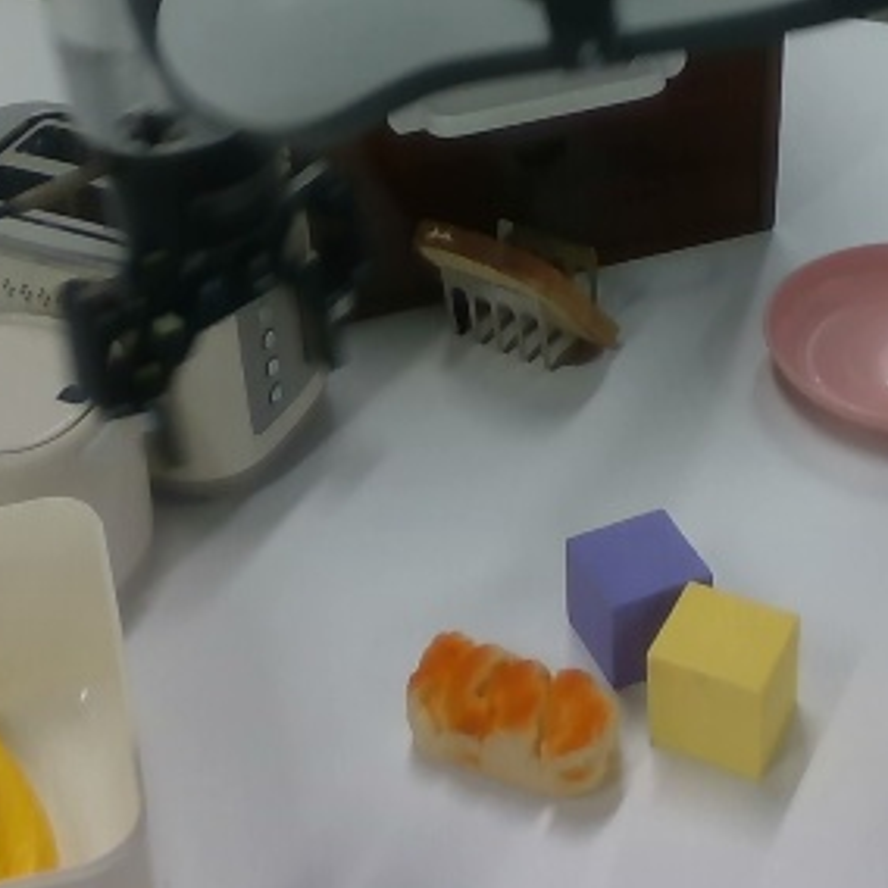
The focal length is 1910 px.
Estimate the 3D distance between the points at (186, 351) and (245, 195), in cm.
8.4
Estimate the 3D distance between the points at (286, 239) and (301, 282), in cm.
2.2
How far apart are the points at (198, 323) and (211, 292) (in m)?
0.016
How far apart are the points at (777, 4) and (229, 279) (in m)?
0.321
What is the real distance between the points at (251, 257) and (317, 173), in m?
0.052
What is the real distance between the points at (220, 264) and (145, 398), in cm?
6.6
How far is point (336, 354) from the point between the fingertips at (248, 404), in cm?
4.7
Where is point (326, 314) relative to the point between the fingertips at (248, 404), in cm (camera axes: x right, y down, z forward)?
3.6, -4.2, -0.7
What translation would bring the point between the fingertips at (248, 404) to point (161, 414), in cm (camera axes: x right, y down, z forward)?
-3.5, -0.1, -4.8
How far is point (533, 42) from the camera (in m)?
0.587
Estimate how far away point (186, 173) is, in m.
0.755
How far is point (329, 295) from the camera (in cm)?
86.2
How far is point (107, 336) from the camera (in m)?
0.788
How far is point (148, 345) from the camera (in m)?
0.819
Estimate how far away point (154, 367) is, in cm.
81.4
